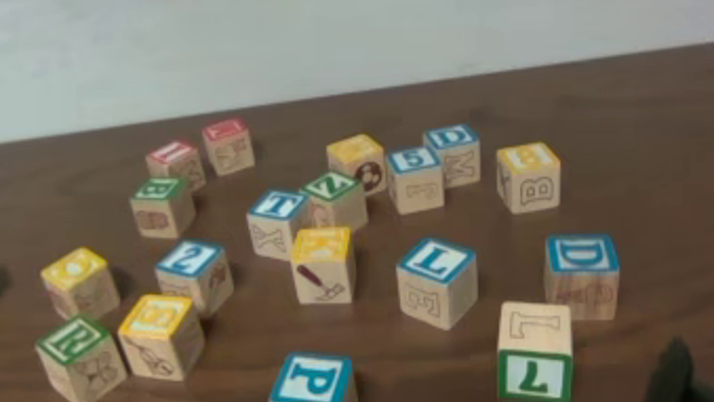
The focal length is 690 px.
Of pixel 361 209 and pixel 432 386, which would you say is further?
pixel 361 209

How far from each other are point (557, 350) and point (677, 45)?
0.43 m

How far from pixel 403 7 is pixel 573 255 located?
31.8cm

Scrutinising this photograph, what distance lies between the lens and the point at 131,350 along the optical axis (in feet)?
1.09

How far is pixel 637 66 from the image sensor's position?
0.60 meters

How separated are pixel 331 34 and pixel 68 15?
0.23m

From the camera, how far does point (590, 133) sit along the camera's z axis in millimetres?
507

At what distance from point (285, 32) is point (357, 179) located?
220mm

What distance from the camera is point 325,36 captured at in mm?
594

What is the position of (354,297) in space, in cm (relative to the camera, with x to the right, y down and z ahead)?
(-0.2, 5.3, 37.9)

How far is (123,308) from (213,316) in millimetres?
59

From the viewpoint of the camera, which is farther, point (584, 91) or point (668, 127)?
point (584, 91)

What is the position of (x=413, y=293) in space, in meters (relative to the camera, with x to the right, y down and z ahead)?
(0.028, 0.047, 0.353)

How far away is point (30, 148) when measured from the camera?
1.969ft

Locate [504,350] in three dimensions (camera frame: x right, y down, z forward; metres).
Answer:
(0.062, 0.063, 0.297)

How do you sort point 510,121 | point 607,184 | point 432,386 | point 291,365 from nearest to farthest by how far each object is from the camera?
point 291,365, point 432,386, point 607,184, point 510,121

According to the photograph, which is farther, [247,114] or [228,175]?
[247,114]

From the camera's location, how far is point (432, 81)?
623mm

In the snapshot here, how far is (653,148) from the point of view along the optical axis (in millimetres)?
480

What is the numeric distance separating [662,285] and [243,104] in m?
0.39

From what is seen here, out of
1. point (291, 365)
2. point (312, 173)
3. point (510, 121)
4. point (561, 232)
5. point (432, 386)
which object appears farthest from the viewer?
point (510, 121)

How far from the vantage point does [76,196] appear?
1.680 ft

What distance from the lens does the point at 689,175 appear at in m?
0.45
